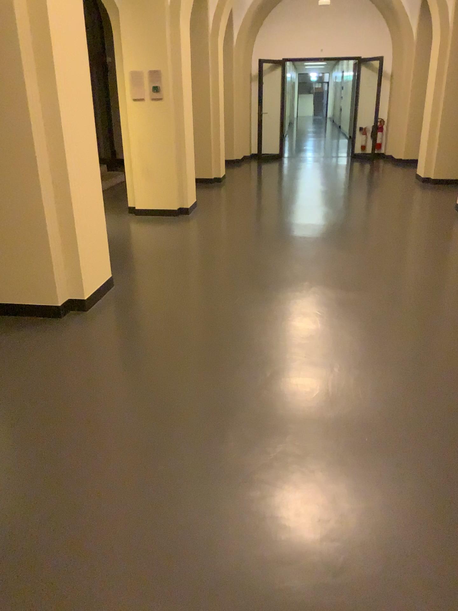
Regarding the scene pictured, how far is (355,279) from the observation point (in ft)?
13.6

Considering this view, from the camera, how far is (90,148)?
11.7ft

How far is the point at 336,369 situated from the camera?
9.15 ft

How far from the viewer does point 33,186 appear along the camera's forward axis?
320 centimetres

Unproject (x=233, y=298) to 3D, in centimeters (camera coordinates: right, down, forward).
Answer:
(4, 0, 378)

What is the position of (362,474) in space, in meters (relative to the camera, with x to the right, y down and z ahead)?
(0.54, 0.70, 2.01)

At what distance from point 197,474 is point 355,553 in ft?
2.17

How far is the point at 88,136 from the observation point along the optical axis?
355 centimetres

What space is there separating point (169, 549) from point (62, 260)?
2.28 meters

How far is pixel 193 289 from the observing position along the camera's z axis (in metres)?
3.97

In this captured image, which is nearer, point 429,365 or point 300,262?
point 429,365

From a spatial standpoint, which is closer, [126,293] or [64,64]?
[64,64]

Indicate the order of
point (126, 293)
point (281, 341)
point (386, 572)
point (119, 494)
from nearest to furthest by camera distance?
point (386, 572) → point (119, 494) → point (281, 341) → point (126, 293)

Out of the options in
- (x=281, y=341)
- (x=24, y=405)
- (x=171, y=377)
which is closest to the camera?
(x=24, y=405)

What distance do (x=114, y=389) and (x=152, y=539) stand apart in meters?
1.01

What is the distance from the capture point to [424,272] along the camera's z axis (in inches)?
168

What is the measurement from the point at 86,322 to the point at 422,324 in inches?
87.9

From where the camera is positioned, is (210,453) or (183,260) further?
(183,260)

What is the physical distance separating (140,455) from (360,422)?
3.30ft

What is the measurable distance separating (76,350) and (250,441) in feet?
4.32

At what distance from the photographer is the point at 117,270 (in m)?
4.43

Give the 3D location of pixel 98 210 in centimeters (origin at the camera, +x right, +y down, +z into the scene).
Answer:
(-96, -66, 374)

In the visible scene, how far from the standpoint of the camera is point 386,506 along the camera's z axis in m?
1.86
